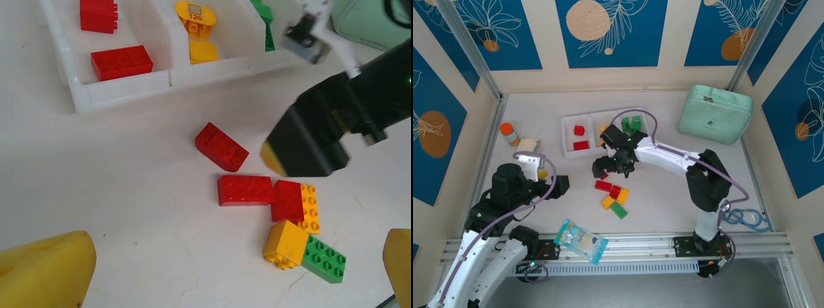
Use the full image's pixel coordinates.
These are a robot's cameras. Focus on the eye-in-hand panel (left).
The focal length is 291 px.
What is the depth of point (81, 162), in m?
0.30
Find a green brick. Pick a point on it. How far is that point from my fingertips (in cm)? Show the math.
Where the fingertips would meet: at (238, 245), depth ≈ 9.4 cm
Green brick: at (324, 258), depth ≈ 33.3 cm
Ahead = object depth − fingertip depth = 33.3 − 9.4 = 23.9 cm
Right of the fingertips ≈ 10.3 cm
Down from the fingertips ≈ 10.5 cm
Straight-line distance = √(ahead² + right² + down²) = √(23.9² + 10.3² + 10.5²) = 28.1 cm
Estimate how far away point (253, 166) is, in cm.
37.6
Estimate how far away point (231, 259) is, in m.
0.31
